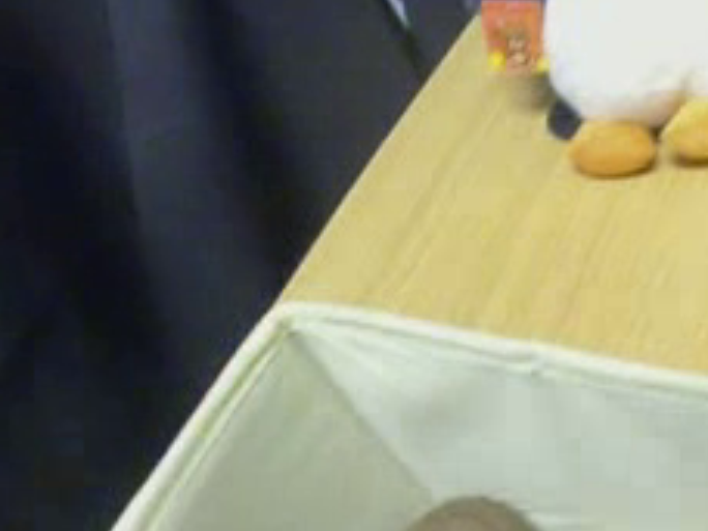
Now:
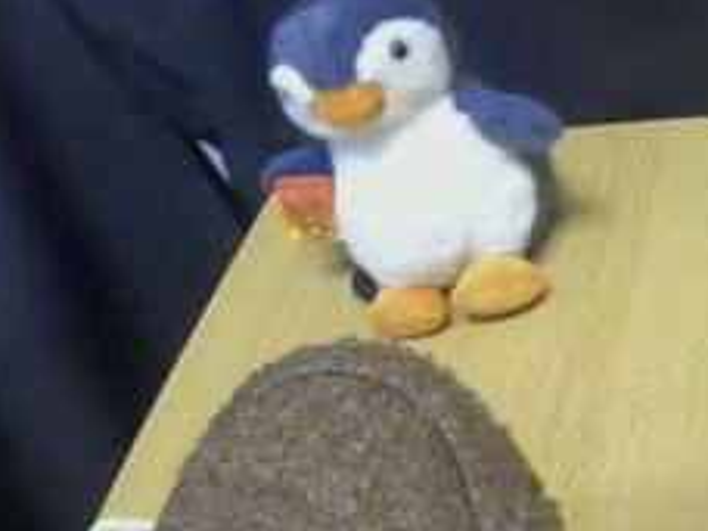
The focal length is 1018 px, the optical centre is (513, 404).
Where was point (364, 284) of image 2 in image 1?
[564, 118]
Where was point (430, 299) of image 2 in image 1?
[636, 137]
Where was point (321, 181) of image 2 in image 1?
[530, 4]
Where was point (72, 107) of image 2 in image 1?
out of view
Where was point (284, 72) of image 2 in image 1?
out of view
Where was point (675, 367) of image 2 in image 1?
out of view
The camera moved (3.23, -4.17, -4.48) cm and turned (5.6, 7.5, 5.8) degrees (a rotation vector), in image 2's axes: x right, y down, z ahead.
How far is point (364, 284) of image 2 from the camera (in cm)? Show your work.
Same point in image 1: (564, 118)
Lens distortion: too large to triangulate
Depth by eye: about 62.7 cm
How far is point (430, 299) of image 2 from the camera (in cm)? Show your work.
Same point in image 1: (636, 137)
Lens distortion: too large to triangulate
Depth by eye: about 59.5 cm
